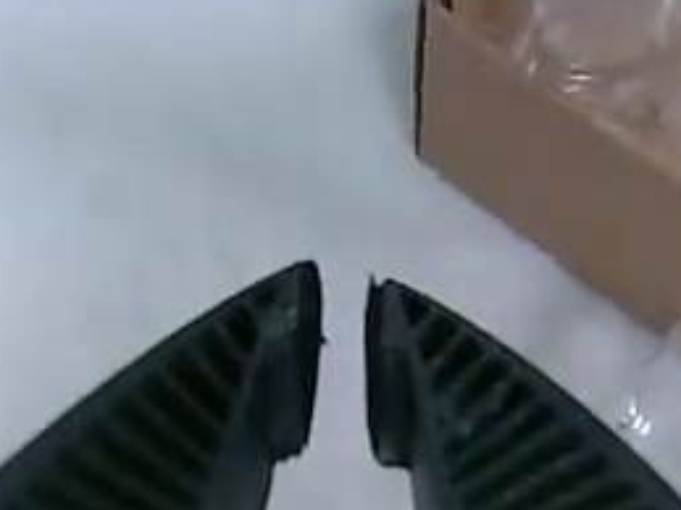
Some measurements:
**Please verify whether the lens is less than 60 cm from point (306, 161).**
Yes.

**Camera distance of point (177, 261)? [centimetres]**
~25.3 cm.

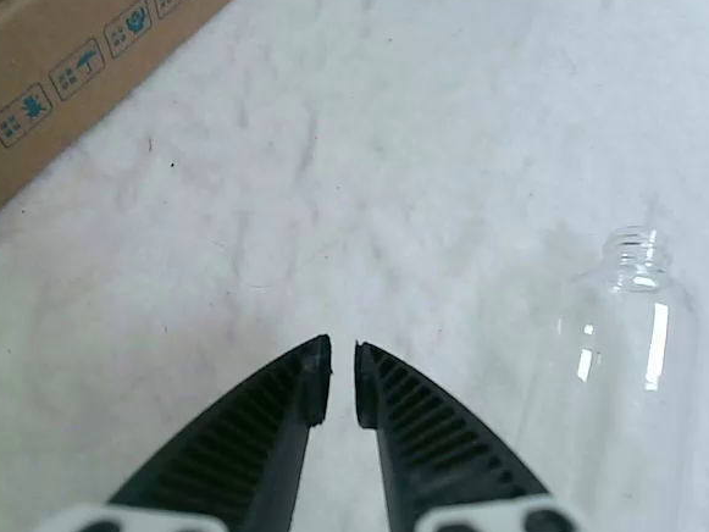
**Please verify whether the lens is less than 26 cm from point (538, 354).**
Yes.

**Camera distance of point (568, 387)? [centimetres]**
~19.4 cm.

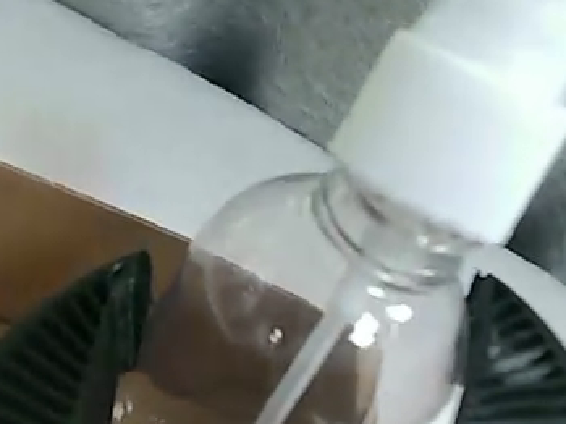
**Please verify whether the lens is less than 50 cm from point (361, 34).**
Yes.

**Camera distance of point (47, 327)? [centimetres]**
~10.6 cm.

